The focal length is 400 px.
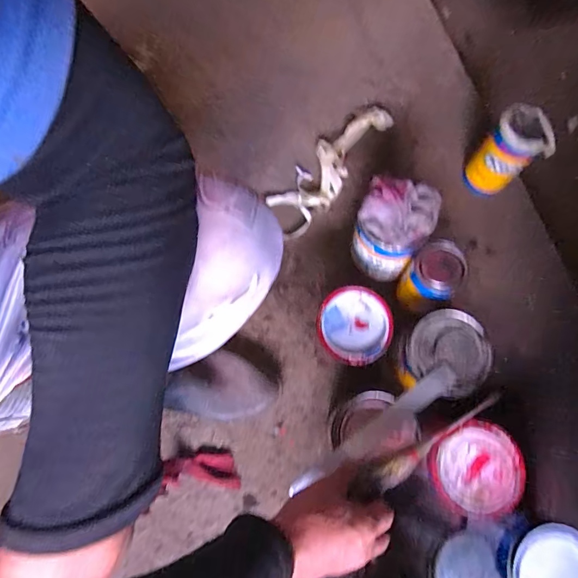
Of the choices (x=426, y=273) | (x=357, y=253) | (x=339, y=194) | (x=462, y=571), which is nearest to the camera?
(x=462, y=571)

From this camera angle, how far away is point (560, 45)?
91.3 centimetres

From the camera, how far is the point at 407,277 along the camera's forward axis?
23.47 inches

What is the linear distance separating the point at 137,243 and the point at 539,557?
1.729ft

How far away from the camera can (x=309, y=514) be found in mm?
351

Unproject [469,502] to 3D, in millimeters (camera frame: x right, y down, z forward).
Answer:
(206, 244, 460)

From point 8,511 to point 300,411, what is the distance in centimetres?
46.5

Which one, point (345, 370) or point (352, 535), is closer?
point (352, 535)

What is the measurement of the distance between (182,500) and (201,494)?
3.0 cm

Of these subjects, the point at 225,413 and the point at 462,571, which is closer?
the point at 462,571

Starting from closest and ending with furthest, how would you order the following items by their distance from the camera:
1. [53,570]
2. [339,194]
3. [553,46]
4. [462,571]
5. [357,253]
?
[53,570], [462,571], [357,253], [339,194], [553,46]

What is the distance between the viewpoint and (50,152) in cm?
20.8

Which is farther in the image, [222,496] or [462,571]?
[222,496]

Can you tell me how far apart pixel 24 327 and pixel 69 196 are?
0.484 ft

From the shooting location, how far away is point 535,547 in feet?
1.461

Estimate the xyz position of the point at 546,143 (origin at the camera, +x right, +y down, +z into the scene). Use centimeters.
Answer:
(37.3, -21.0, 58.1)

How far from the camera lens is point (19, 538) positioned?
19.2cm

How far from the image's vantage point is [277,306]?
66.9 centimetres

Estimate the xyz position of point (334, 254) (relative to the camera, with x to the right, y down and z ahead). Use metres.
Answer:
(0.080, -0.060, 0.698)

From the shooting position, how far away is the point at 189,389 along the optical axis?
0.582 meters

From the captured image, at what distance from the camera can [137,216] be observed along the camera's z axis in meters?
0.237

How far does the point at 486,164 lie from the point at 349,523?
1.835 ft

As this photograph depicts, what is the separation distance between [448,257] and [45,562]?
0.510 meters
